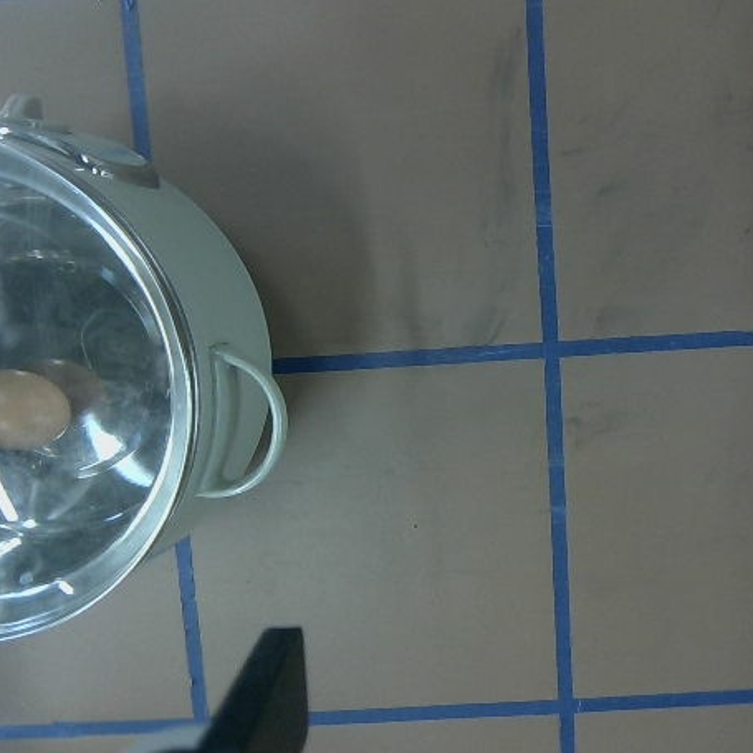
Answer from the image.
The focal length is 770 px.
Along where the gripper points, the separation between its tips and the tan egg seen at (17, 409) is 25.7 centimeters.
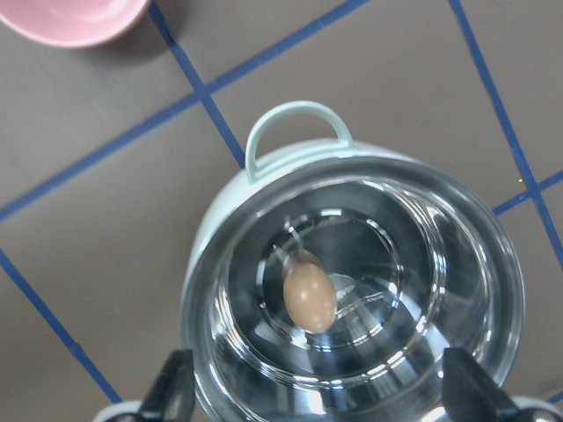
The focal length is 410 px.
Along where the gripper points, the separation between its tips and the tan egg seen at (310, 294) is 16.4 centimeters.
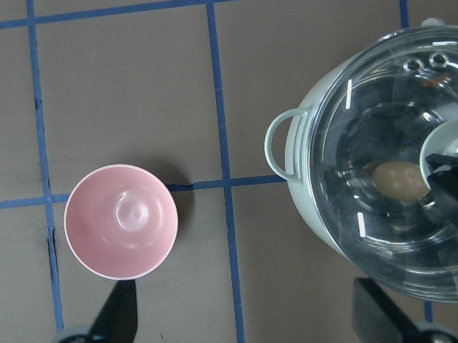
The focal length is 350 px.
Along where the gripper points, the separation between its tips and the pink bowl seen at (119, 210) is 29.6 centimeters.
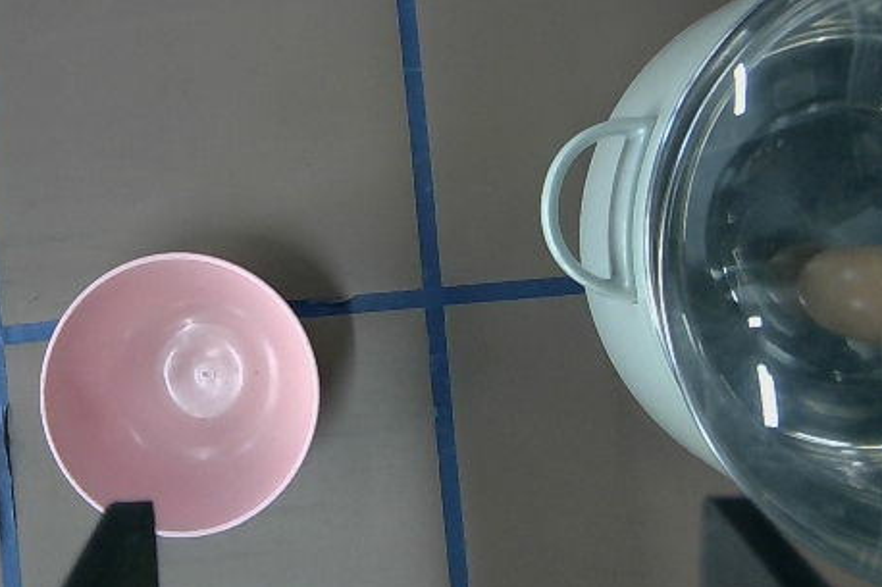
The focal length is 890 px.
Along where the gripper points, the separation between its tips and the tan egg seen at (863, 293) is 22.1 centimeters.
